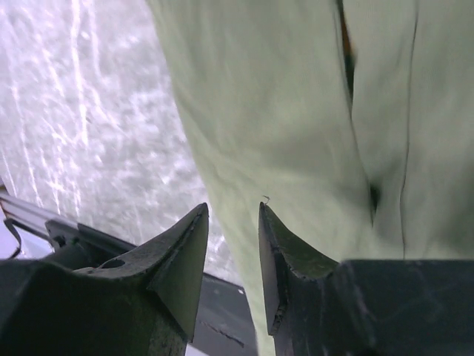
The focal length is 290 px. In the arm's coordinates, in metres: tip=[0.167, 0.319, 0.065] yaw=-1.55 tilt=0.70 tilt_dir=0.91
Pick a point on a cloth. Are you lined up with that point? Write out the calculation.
Cloth: at (275, 129)
Spot straight below the gripper: (283, 172)
Gap right in the picture ≈ -0.006 m
Gap up in the picture ≈ 0.028 m
Picture right, in the arm's axes = (cos(yaw), sin(yaw)) = (cos(-1.55), sin(-1.55)) = (0.021, -1.000)
Picture up, in the arm's axes = (-sin(yaw), cos(yaw)) = (1.000, 0.021)
Move = gap right × picture right + gap up × picture up = -0.006 × (0.021, -1.000) + 0.028 × (1.000, 0.021) = (0.028, 0.007) m
Target = tip + move = (0.167, 0.319) + (0.028, 0.007) = (0.195, 0.326) m
Length of the move = √(0.028² + 0.007²) = 0.029 m
Lined up (within 0.02 m)? 0.029 ≥ 0.02, so no
